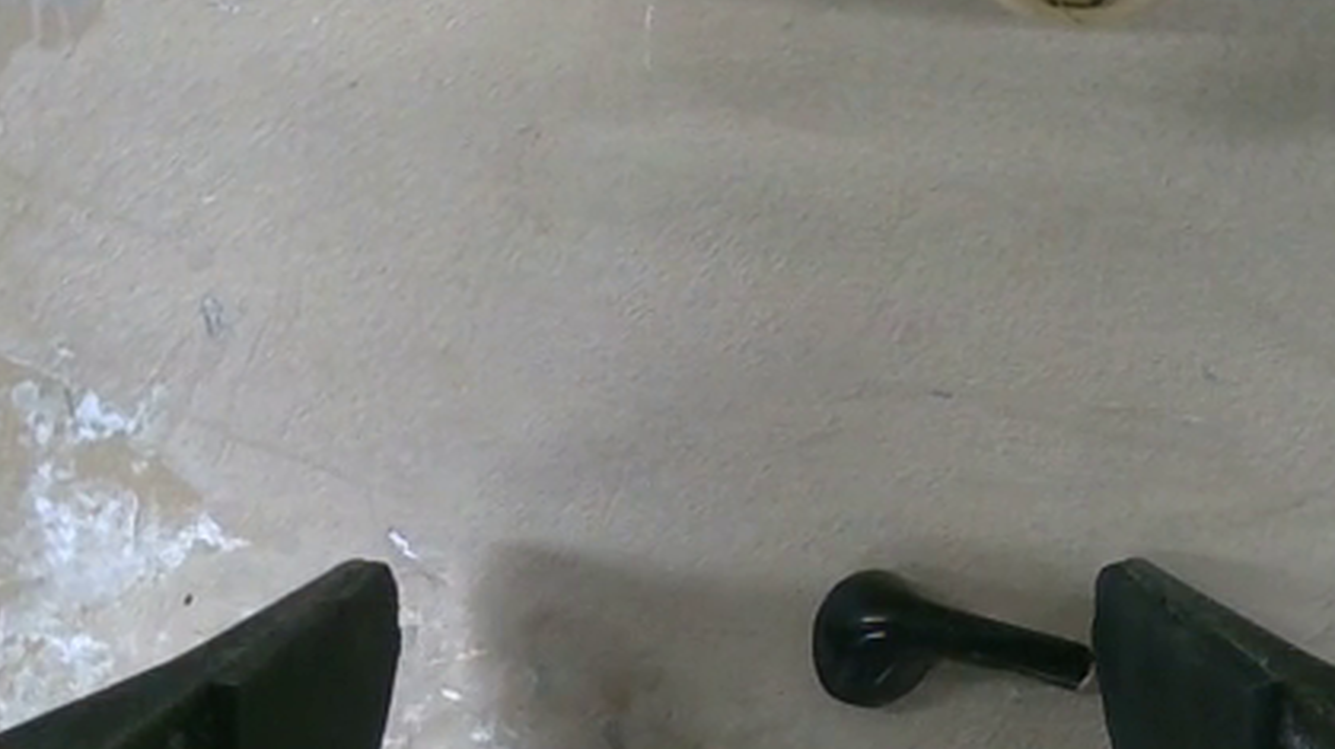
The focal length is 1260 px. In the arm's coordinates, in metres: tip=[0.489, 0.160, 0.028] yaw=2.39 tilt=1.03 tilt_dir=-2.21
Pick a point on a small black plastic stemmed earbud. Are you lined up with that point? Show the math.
Small black plastic stemmed earbud: pixel (877, 639)
Spot straight below the gripper: (762, 590)
Gap right in the picture ≈ 0.015 m
Gap up in the picture ≈ -0.006 m
Picture right, in the arm's axes = (cos(yaw), sin(yaw)) = (cos(2.39), sin(2.39)) = (-0.731, 0.683)
Picture up, in the arm's axes = (-sin(yaw), cos(yaw)) = (-0.683, -0.731)
Move = gap right × picture right + gap up × picture up = 0.015 × (-0.731, 0.683) + (-0.006) × (-0.683, -0.731) = (-0.007, 0.015) m
New position = tip + move = (0.489, 0.160) + (-0.007, 0.015) = (0.482, 0.175) m
Length of the move = √((-0.007)² + 0.015²) = 0.017 m
Lined up (within 0.02 m)? 0.017 < 0.02, so yes
